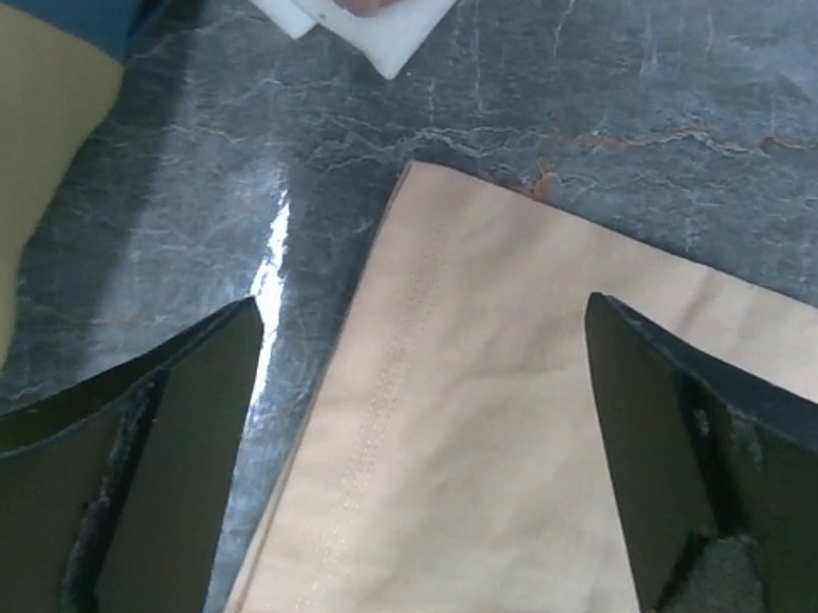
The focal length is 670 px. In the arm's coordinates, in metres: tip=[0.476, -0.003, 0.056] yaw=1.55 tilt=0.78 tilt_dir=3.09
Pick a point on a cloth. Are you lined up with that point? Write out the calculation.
Cloth: pixel (443, 504)
Spot straight below the gripper: (419, 283)
Gap right in the image ≈ 0.006 m
Gap up in the image ≈ -0.069 m
Image right, in the arm's axes = (cos(yaw), sin(yaw)) = (cos(1.55), sin(1.55)) = (0.021, 1.000)
Image up, in the arm's axes = (-sin(yaw), cos(yaw)) = (-1.000, 0.021)
Move = gap right · image right + gap up · image up = 0.006 · (0.021, 1.000) + (-0.069) · (-1.000, 0.021) = (0.069, 0.005) m
New position = tip + move = (0.476, -0.003) + (0.069, 0.005) = (0.545, 0.002) m
Distance to move = √(0.069² + 0.005²) = 0.069 m
Lined up (within 0.02 m)? 0.069 ≥ 0.02, so no
